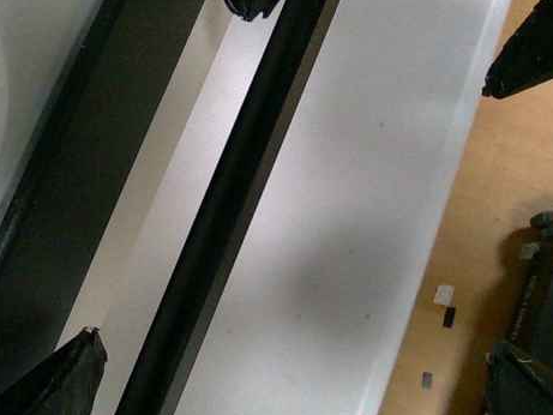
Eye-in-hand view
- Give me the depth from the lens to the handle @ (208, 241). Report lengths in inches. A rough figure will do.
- approximately 4 inches
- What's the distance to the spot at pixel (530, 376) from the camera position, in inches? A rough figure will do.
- approximately 3 inches
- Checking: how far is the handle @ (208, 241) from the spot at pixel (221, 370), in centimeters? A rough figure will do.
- approximately 17 centimeters
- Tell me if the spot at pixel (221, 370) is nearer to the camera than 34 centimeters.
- yes
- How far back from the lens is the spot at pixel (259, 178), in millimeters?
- approximately 95 millimeters
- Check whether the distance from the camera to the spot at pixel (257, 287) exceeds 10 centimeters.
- yes
